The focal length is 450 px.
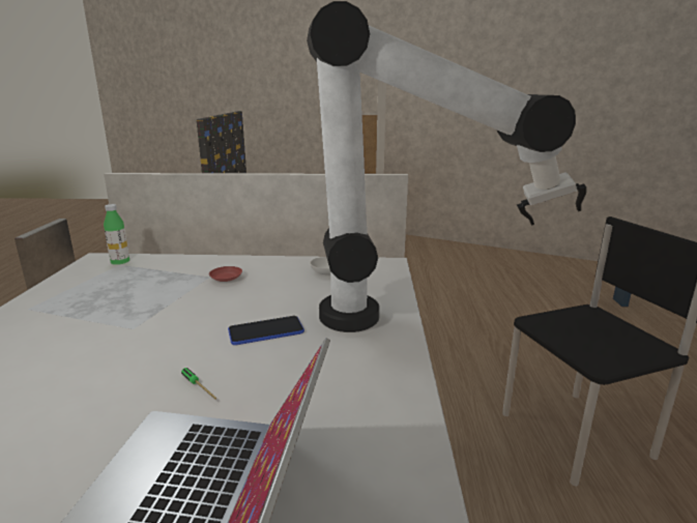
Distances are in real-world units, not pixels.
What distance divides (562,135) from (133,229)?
140.5cm

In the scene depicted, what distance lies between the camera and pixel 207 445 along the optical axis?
669 millimetres

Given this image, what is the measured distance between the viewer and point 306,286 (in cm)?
122.1

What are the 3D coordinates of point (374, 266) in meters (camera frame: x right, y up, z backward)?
(0.054, -0.010, -0.957)

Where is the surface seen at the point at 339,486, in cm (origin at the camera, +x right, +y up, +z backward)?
(-1.3, -30.2, -62.3)

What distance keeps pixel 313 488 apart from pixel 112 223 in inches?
40.99

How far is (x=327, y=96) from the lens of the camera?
847mm

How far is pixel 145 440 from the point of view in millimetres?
678

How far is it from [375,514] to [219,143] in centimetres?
195.2

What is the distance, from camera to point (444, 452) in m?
0.682

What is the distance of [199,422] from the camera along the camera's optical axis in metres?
0.716

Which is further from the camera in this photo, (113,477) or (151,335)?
(151,335)

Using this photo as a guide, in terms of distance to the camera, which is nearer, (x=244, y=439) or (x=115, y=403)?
(x=244, y=439)

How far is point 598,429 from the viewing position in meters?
1.944

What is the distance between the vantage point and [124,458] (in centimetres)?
64.7

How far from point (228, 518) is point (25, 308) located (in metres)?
0.861

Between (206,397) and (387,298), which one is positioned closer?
(206,397)
